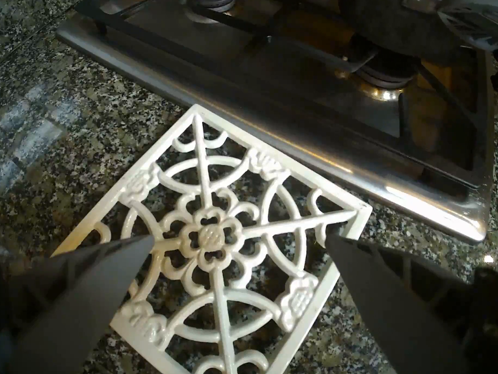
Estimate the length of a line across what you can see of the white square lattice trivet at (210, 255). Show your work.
Physical span ≈ 17.1 cm
Endpoints: (140, 353), (284, 154)
Apparent span = √((284 - 140)² + (353 - 154)²) = 246 px
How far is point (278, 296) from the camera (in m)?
0.165
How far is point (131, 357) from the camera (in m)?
0.161
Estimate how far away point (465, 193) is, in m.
0.203
